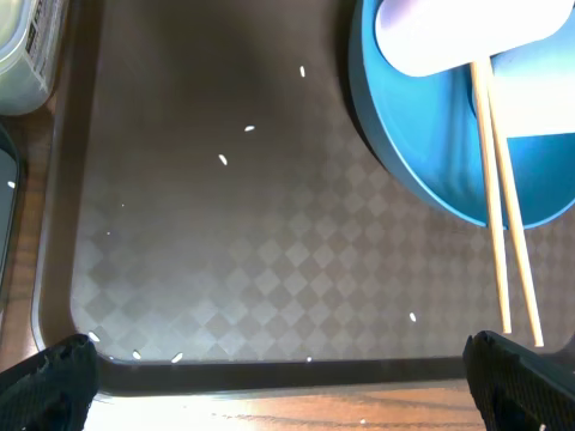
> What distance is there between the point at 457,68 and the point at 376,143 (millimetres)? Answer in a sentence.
The estimated distance from the point at 376,143 to the point at 457,68 is 111 millimetres.
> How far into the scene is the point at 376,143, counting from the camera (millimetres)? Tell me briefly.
The depth of the point at 376,143 is 223 millimetres.
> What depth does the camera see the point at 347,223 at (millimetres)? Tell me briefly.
The scene depth at the point at 347,223 is 247 millimetres.
